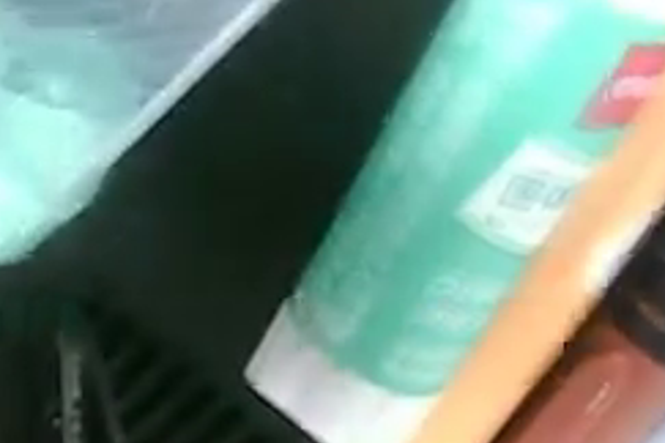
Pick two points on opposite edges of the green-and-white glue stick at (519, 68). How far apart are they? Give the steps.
True size ≈ 1.8 cm
Endpoints: (445, 17), (620, 139)
Size in the image = sqrt((620 - 445)^2 + (139 - 17)^2) = 213 px
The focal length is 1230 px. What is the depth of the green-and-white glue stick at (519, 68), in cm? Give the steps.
Depth = focal length * true size / size in the image = 1230 * 1.8 / 213 = 10.4 cm
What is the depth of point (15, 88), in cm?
12.0
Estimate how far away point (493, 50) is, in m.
0.106
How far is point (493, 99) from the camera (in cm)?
10.7
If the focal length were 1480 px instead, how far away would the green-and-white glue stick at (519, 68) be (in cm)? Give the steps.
Depth = focal length * true size / size in the image = 1480 * 1.8 / 213 = 12.5 cm
